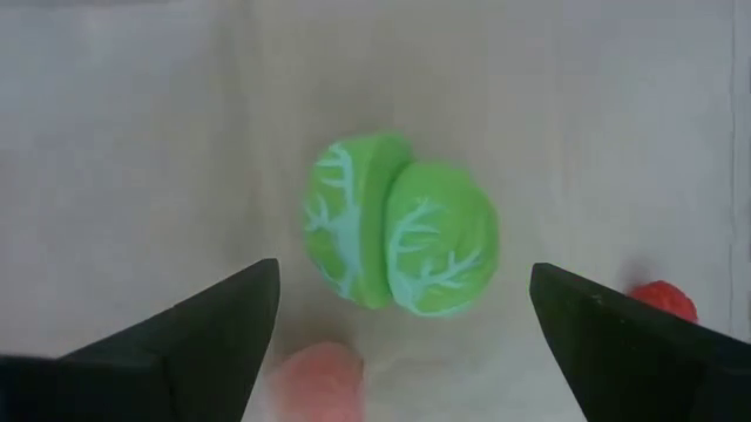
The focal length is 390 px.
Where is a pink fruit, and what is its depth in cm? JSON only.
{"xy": [317, 380], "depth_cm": 10.7}
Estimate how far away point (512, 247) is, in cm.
15.2
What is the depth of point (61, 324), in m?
0.108
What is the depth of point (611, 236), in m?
0.167
